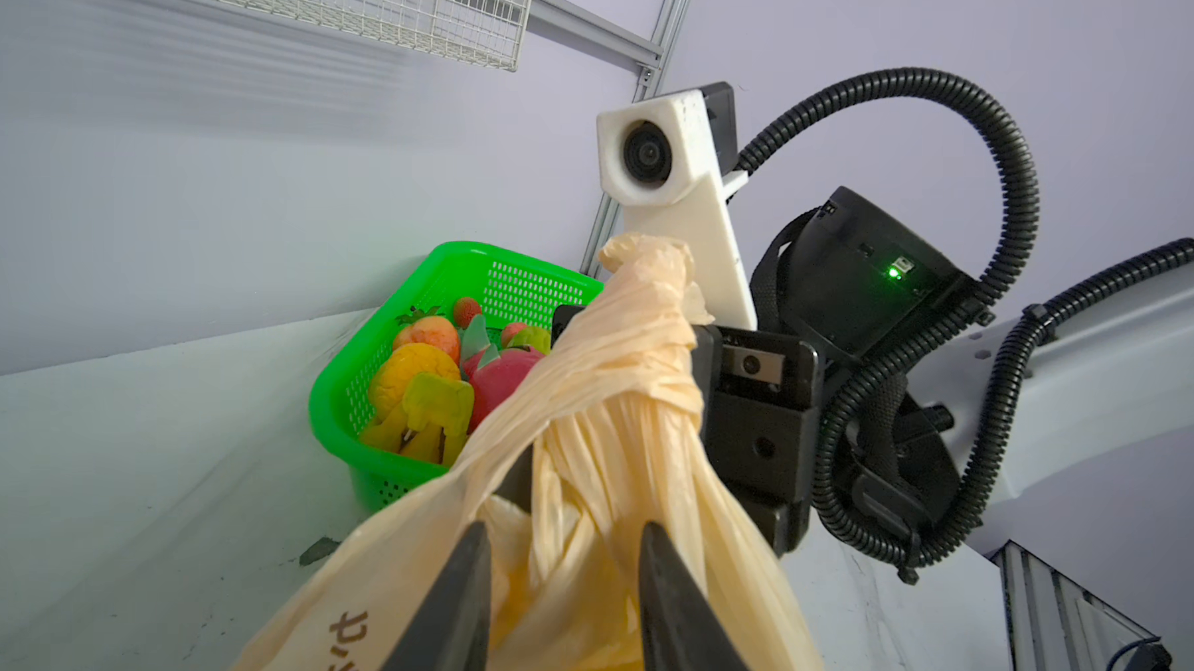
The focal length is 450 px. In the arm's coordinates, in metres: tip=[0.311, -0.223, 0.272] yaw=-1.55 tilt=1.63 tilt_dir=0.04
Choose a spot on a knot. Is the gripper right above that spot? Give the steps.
Knot: at (640, 343)
Spot straight below the gripper: (567, 553)
Error right in the image ≈ 0.005 m
Error up in the image ≈ 0.019 m
Image right, in the arm's axes = (cos(yaw), sin(yaw)) = (cos(-1.55), sin(-1.55)) = (0.021, -1.000)
Image up, in the arm's axes = (-sin(yaw), cos(yaw)) = (1.000, 0.021)
Move = error right × image right + error up × image up = 0.005 × (0.021, -1.000) + 0.019 × (1.000, 0.021) = (0.019, -0.005) m
Goal = tip + move = (0.311, -0.223) + (0.019, -0.005) = (0.330, -0.228) m
Length of the move = √(0.019² + (-0.005)²) = 0.01965 m
Lined up (within 0.02 m)? 0.01965 < 0.02, so yes
